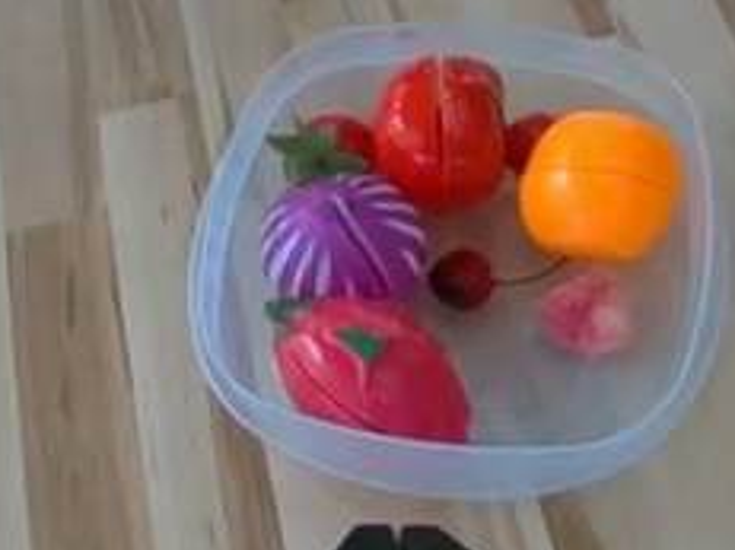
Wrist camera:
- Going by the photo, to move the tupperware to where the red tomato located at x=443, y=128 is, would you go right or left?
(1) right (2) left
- 1
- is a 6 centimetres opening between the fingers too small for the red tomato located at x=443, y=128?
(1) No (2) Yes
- 1
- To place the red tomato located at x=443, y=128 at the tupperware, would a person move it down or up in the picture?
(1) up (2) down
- 2
